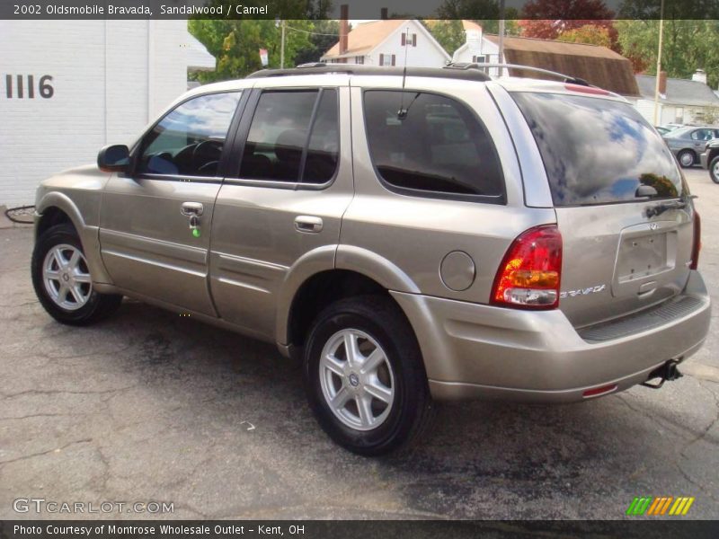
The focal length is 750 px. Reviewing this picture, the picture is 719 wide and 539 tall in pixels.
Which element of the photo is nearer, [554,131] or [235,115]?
[554,131]

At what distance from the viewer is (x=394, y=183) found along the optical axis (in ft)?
11.7

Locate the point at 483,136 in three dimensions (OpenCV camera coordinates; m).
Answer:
(0.54, -0.59, 3.30)

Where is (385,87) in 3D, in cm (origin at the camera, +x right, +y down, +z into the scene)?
(13, -91, 375)

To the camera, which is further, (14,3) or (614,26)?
(614,26)

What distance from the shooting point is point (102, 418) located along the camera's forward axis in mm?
4105

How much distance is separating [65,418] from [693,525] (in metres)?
3.17

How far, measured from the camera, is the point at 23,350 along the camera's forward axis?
5.13 m

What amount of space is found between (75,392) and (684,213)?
355 cm

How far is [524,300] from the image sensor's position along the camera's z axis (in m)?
3.11

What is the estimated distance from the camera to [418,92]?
11.8 ft

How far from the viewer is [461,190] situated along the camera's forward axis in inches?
131

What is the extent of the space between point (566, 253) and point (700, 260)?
6.71m

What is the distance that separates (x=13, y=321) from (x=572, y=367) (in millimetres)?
4472

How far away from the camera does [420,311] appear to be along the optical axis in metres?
3.32

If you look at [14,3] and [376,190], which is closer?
[376,190]

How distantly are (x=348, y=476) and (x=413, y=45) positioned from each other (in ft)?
187

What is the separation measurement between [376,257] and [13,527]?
191 centimetres

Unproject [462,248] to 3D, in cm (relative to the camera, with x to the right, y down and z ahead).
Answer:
(44, -9, 320)

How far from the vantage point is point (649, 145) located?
3.79 metres

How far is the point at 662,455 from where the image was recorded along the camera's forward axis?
153 inches

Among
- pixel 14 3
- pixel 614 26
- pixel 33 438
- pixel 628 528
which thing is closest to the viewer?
pixel 628 528

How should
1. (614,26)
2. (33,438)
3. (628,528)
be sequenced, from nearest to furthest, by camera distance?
(628,528) < (33,438) < (614,26)
